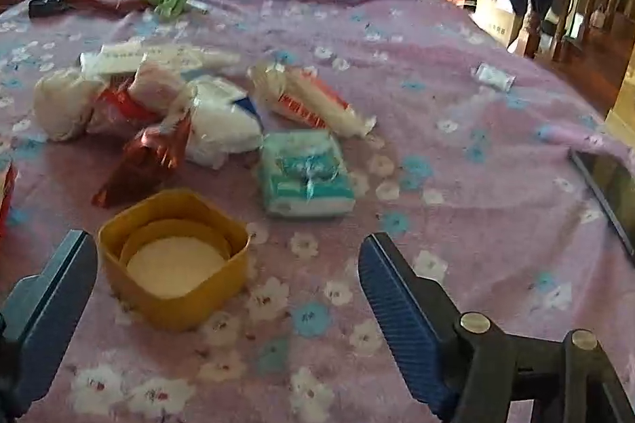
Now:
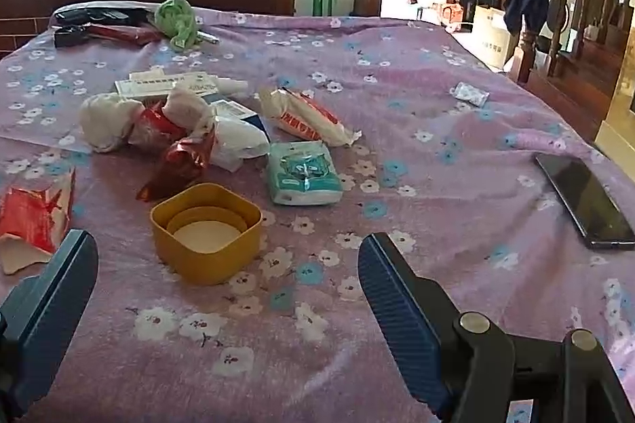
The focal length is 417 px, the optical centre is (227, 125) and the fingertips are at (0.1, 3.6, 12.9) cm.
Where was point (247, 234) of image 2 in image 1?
[227, 266]
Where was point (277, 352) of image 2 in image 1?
out of view
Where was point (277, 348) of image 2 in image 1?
out of view
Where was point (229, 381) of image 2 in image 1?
out of view
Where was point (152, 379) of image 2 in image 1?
out of view
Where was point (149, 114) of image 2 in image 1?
[111, 95]
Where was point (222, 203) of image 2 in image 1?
[196, 215]
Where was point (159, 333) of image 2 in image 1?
[102, 404]
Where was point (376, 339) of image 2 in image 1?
[399, 421]
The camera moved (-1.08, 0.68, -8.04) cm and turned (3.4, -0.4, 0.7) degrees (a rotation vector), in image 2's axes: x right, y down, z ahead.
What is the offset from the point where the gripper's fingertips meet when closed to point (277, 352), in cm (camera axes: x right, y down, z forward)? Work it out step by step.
Same point in image 1: out of view, so can't triangulate
Estimated depth ~ 20.2 cm
Right of the camera ~ 2.7 cm
Down from the camera ~ 12.4 cm
Offset = (right, down, depth) - fingertips = (2.7, 12.4, 20.2) - (0.1, 3.6, 12.9) = (2.6, 8.8, 7.3) cm
Would closing now pinch that exact spot? no
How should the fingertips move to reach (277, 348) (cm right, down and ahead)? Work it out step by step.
Same point in image 1: out of view, so can't triangulate
Estimated depth ~ 20.4 cm
Right of the camera ~ 2.7 cm
Down from the camera ~ 12.3 cm
Offset = (right, down, depth) - fingertips = (2.7, 12.3, 20.4) - (0.1, 3.6, 12.9) = (2.6, 8.7, 7.5) cm
Would closing now pinch that exact spot? no
